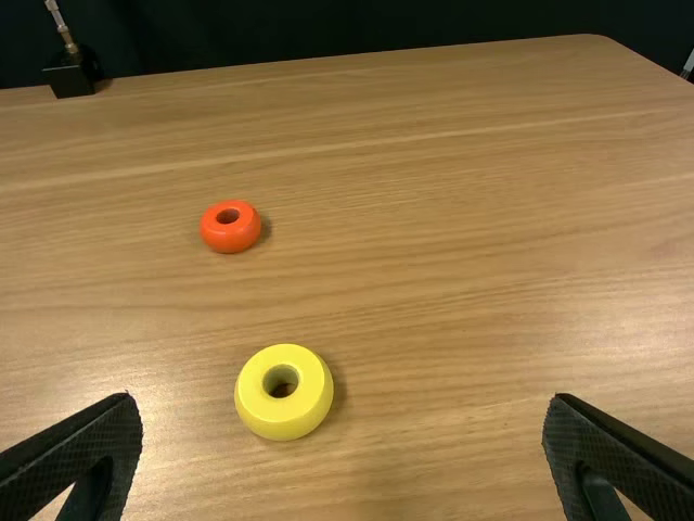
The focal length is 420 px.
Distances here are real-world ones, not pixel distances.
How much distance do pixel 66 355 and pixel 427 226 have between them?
25.1cm

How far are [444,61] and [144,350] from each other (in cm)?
49.5

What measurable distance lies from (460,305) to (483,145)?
7.77 inches

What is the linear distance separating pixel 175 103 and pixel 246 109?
9.0 centimetres

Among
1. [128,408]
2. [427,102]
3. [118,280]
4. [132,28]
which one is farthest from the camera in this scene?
[132,28]

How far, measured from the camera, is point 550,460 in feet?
0.301

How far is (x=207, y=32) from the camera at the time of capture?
0.625 m

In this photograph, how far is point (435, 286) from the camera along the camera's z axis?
0.273 metres

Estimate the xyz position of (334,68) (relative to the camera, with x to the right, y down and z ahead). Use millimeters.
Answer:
(-7, -248, 537)

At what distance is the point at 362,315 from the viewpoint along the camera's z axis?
0.848ft

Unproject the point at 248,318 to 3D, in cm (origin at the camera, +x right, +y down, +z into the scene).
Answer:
(-5.6, 3.5, 26.0)

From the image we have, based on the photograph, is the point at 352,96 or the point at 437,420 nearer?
the point at 437,420

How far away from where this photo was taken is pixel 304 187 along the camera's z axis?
0.356 m

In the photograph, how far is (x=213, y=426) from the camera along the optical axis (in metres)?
0.213

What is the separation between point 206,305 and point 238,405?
87 millimetres

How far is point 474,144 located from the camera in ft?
1.292

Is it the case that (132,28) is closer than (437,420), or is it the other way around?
(437,420)

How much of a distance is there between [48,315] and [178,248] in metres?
0.092

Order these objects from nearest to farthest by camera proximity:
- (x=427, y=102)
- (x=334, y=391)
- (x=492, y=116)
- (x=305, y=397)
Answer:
(x=305, y=397) < (x=334, y=391) < (x=492, y=116) < (x=427, y=102)

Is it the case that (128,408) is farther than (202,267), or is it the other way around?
(202,267)

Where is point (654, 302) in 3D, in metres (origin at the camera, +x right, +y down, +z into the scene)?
(0.194, 0.025, 0.256)

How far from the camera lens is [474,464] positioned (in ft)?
0.638

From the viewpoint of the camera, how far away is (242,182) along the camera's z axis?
36.5 cm
